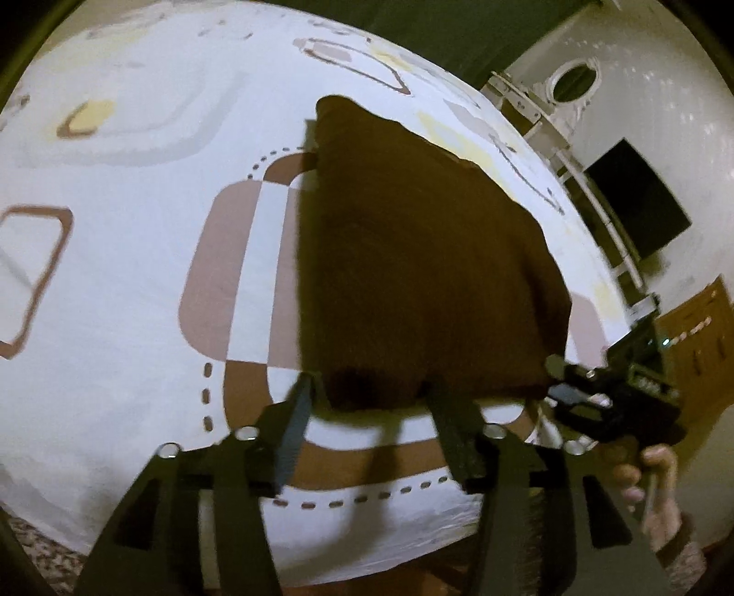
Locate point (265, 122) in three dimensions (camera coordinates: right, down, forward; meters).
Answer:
(-0.107, -0.189, 0.231)

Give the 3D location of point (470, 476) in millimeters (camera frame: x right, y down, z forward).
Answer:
(27, 45, 61)

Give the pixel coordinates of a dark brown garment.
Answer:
[422, 257]

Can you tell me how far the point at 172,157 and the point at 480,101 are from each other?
4.333ft

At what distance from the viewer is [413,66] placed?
734 millimetres

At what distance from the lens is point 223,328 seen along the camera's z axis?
13.3cm

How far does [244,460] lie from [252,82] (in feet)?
1.355

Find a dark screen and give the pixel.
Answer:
(638, 197)

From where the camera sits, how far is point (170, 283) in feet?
0.428

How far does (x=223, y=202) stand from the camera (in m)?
0.168

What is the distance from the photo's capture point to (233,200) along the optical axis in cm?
17.2

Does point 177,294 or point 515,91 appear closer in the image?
point 177,294

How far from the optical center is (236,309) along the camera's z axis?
0.464ft

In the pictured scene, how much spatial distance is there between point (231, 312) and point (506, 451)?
0.141 metres

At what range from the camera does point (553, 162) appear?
1.687 m

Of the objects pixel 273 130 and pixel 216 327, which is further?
pixel 273 130

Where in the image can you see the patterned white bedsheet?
(138,275)

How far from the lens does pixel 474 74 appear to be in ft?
6.639

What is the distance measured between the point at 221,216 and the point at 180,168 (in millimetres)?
70

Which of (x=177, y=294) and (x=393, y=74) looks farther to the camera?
(x=393, y=74)
